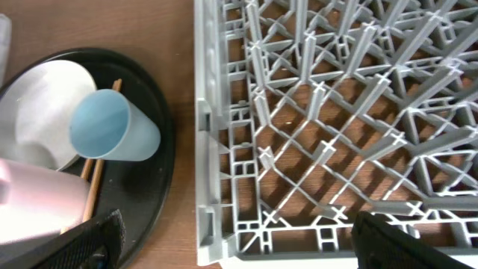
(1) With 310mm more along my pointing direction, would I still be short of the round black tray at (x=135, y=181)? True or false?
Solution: False
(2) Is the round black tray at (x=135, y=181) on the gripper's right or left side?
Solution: Left
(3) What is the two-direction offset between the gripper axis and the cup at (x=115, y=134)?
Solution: Left by 0.158m and down by 0.059m
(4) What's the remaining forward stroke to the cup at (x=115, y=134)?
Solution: 0.210m
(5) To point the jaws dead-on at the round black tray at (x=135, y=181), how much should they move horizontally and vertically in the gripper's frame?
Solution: Left by 0.138m and down by 0.123m
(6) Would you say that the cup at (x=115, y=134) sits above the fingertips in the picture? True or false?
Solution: True
